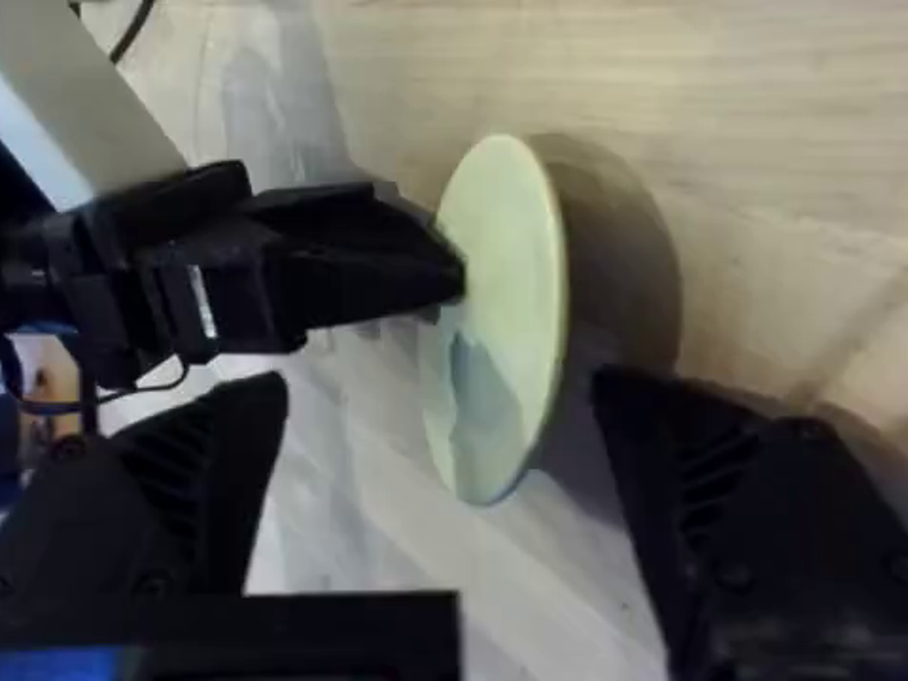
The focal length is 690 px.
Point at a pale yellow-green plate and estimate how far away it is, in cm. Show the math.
Position in the image: (490, 350)
Edge pixels: (465, 500), (524, 145)
Apparent size = √((524 - 465)² + (500 - 145)²) = 360 px
Real size ≈ 10.7 cm
Distance from the camera = focal length · real size / apparent size = 690 · 10.7 / 360 = 20.5 cm
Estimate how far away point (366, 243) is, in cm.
23.9
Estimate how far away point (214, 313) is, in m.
0.229
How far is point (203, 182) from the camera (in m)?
0.274
